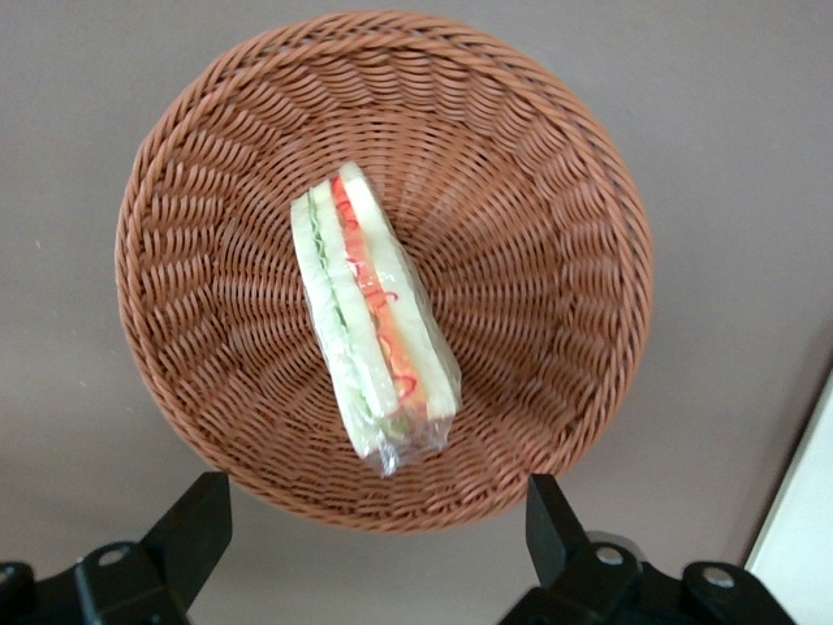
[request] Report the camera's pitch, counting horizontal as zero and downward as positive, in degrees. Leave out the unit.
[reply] 74
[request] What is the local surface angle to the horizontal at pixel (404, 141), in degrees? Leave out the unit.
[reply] 3
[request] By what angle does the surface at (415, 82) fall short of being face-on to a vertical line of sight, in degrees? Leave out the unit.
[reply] 64
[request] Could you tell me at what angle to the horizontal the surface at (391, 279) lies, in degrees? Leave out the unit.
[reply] 40
